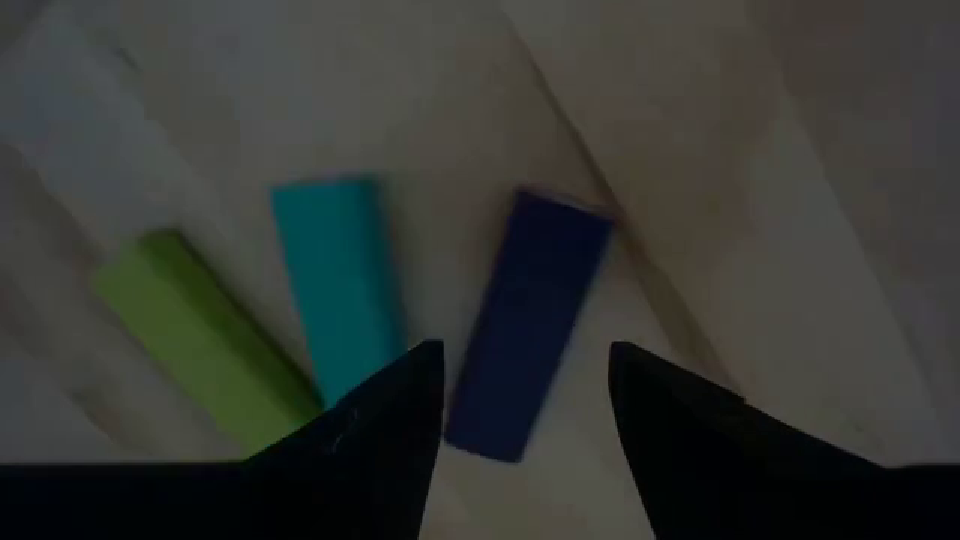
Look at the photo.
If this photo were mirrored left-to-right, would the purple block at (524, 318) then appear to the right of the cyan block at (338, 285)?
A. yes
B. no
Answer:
B
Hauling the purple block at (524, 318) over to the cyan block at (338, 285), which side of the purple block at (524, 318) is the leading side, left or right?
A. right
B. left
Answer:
B
